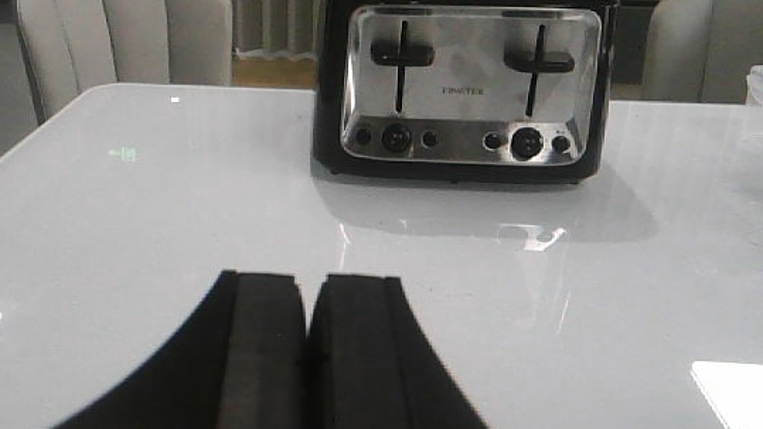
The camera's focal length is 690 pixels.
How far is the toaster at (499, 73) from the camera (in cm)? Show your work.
Physical span ≈ 25.2 cm
Opposite edges: (319, 65), (609, 78)
Span in the image = √((609 - 319)² + (78 - 65)²) = 290 px
Depth = focal length × physical span / span in the image = 690 × 25.2 / 290 = 60.0 cm
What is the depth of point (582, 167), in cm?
63.3
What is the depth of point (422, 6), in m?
0.587
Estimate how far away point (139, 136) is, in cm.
75.0
